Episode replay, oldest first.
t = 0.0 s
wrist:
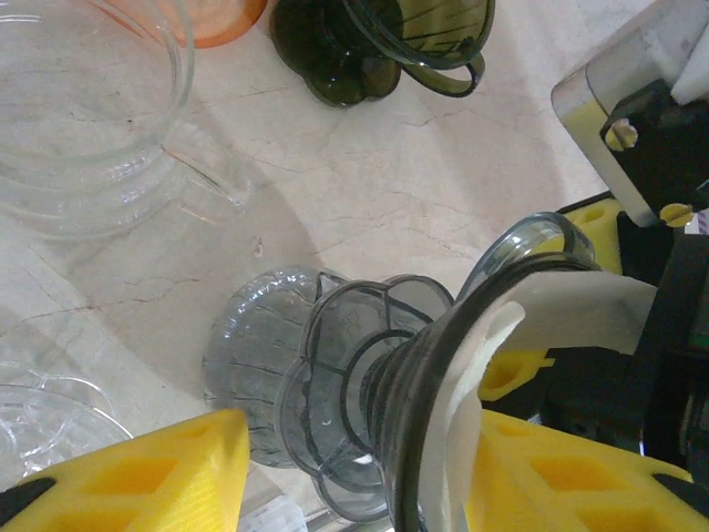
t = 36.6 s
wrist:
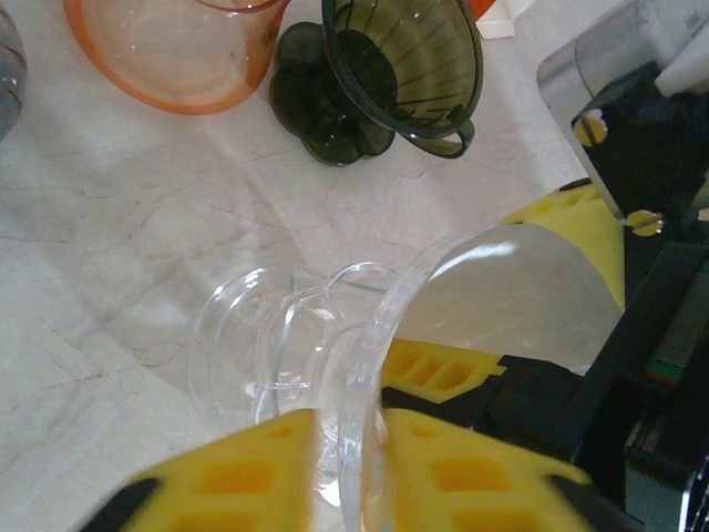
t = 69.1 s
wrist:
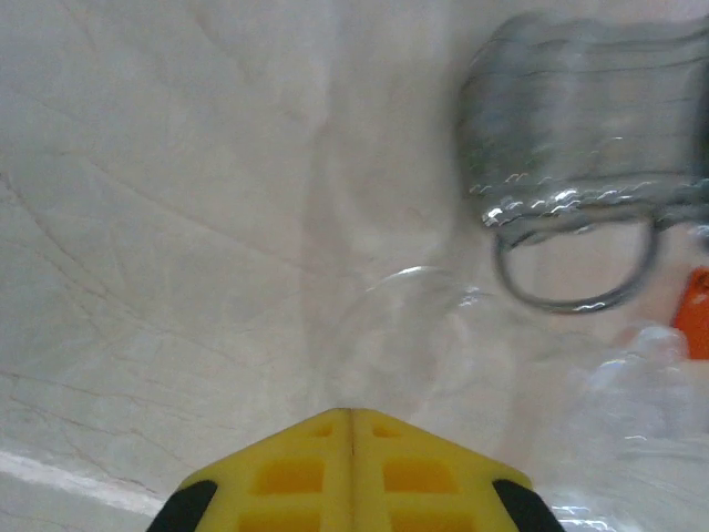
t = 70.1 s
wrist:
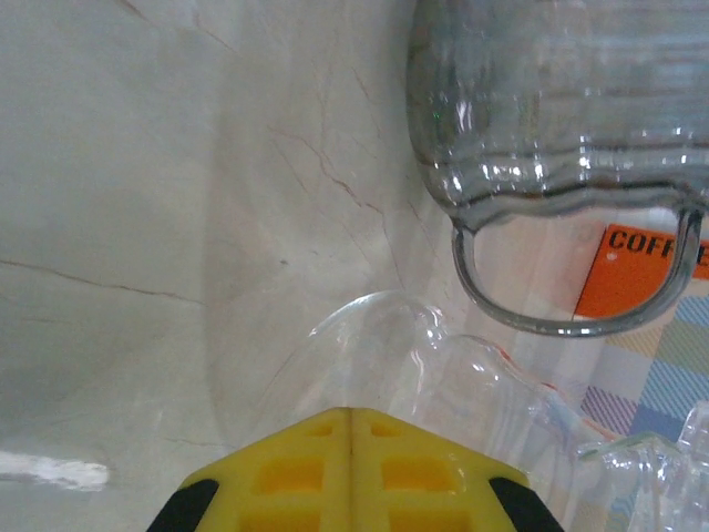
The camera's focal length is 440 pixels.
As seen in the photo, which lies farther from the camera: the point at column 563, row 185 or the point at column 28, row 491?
My answer is the point at column 563, row 185.
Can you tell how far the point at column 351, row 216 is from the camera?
The camera is 136 mm from the point at column 351, row 216.
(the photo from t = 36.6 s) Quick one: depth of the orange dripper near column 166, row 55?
Estimated at 239 mm.
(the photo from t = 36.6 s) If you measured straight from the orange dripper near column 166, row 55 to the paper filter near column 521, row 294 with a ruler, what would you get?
It comes to 223 mm.
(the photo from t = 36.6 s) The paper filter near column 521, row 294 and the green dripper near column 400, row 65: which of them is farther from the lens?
It would be the green dripper.
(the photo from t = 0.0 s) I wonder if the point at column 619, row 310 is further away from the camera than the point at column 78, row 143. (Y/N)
N
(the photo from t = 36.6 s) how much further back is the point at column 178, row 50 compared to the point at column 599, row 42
Just about 173 mm.
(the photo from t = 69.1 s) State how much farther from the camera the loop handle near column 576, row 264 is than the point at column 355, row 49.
by 140 mm
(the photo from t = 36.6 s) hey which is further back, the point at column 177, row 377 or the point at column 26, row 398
The point at column 177, row 377 is the more distant one.
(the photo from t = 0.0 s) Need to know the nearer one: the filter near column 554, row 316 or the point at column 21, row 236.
Should be the filter near column 554, row 316.
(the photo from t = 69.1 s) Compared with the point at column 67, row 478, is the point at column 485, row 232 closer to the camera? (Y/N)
N
